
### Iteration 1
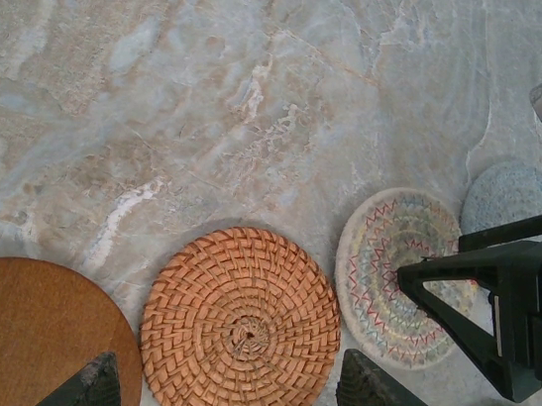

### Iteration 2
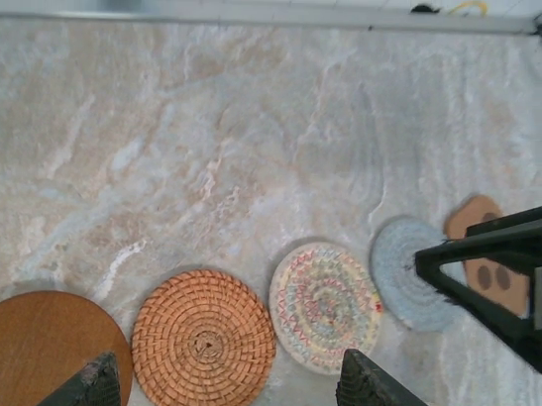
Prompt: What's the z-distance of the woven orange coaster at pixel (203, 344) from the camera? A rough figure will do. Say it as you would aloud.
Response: eleven inches

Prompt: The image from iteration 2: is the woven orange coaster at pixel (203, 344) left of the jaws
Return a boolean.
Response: true

